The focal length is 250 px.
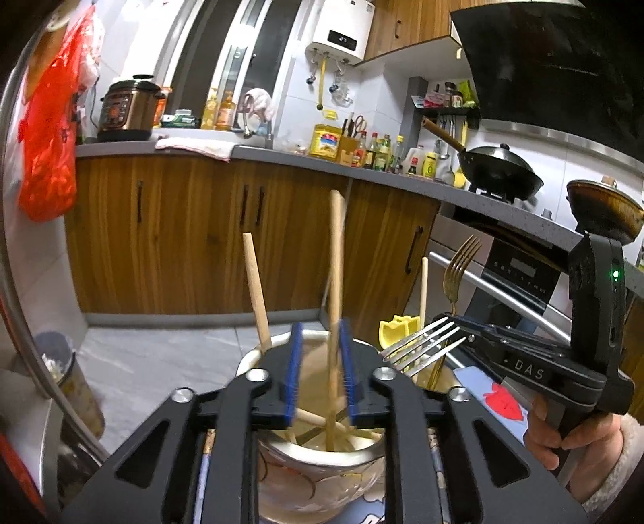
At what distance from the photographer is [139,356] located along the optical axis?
736 mm

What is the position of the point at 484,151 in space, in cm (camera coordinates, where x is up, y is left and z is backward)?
(37.3, -52.6, -62.0)

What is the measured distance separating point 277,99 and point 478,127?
1.176m

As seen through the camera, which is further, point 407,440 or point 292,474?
point 292,474

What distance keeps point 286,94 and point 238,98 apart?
0.301 metres

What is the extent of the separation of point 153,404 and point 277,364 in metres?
0.847

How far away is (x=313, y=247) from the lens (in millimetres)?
1076

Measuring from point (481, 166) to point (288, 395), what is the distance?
2.865 ft

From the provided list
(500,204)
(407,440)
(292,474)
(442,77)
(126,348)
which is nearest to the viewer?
(407,440)

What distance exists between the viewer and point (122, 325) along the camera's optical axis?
814 millimetres

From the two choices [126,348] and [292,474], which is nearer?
[292,474]

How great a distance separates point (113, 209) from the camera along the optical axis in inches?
24.99

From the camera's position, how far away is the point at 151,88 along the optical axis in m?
0.608

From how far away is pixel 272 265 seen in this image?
3.380ft

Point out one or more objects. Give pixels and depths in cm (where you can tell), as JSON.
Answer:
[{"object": "chopstick", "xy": [334, 282]}, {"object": "two-cup holder", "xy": [322, 476], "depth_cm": 7.5}]

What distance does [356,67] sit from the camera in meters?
1.225

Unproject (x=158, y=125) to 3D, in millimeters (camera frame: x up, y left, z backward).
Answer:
(775, 904, -981)

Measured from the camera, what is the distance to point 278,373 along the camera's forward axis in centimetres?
8.3
